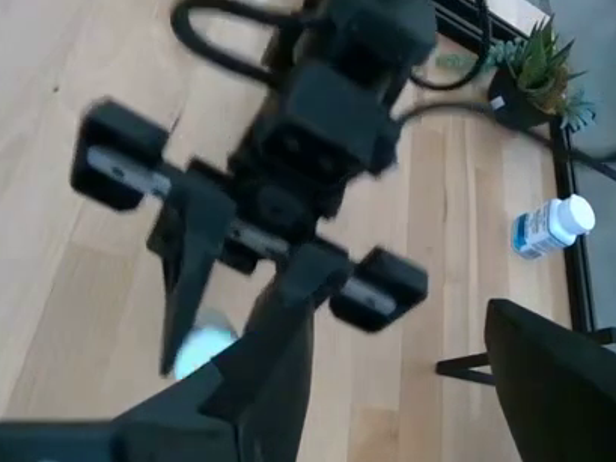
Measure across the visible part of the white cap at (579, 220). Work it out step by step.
Physical size ≈ 4.0 cm
Opposite edges: (566, 201), (587, 232)
Size in pixels = √((587 - 566)² + (232 - 201)²) = 37 px
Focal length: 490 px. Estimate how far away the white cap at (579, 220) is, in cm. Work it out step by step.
Depth = focal length · physical size / size in pixels = 490 · 4.0 / 37 = 53.0 cm
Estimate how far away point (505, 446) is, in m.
0.466
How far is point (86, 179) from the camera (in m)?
0.231
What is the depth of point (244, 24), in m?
0.484
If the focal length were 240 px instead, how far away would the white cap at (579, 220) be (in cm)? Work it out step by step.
Depth = focal length · physical size / size in pixels = 240 · 4.0 / 37 = 25.9 cm
